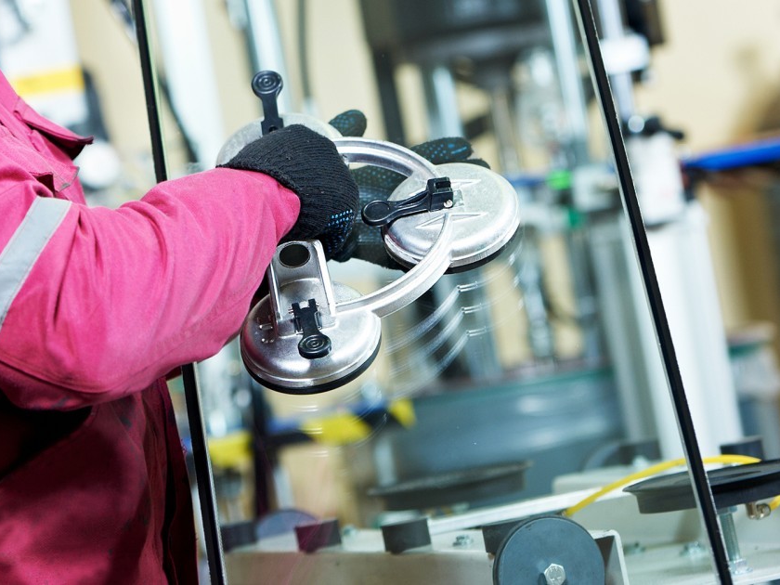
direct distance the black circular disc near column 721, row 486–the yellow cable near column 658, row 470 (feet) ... 1.2
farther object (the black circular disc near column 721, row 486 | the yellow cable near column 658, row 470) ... yellow cable
